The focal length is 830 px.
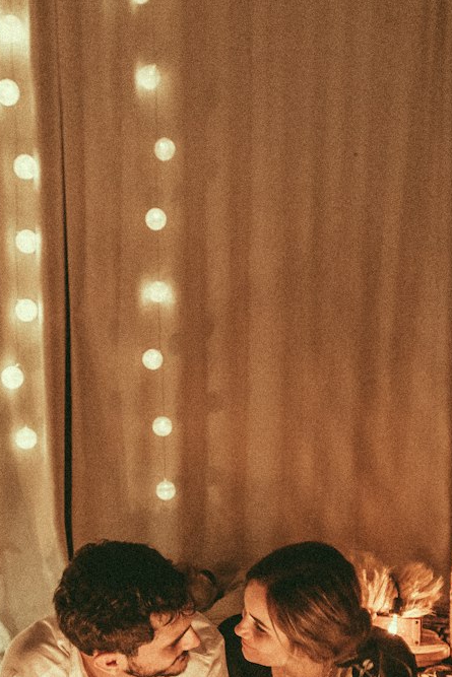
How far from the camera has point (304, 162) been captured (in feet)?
10.5

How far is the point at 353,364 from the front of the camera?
3.23m

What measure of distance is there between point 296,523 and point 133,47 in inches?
69.4

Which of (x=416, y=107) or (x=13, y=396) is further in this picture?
(x=416, y=107)

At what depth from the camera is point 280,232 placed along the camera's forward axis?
3.15 m

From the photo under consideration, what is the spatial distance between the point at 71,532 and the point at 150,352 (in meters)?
0.69

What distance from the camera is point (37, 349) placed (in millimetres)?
2752

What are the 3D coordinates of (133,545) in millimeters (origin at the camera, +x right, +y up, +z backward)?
(-164, -367, -1418)

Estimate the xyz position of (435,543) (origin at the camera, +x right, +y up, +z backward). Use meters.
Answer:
(0.85, -0.83, -3.28)

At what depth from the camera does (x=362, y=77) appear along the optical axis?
3297 millimetres

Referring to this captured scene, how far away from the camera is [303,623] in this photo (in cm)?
148

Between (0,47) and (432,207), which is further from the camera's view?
(432,207)

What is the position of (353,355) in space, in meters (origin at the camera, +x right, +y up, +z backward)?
(0.49, -0.08, -3.24)

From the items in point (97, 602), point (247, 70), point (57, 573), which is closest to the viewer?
point (97, 602)

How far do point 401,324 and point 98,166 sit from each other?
52.0 inches

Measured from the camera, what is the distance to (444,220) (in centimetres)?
339

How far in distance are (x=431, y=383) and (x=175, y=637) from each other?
2.21 m

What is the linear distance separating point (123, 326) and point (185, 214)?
0.46 meters

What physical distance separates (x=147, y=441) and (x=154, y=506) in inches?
9.4

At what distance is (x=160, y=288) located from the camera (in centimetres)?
297

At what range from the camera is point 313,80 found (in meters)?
3.25

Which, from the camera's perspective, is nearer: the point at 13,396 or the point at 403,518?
the point at 13,396

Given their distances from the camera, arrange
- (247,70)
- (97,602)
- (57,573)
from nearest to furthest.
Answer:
(97,602), (57,573), (247,70)
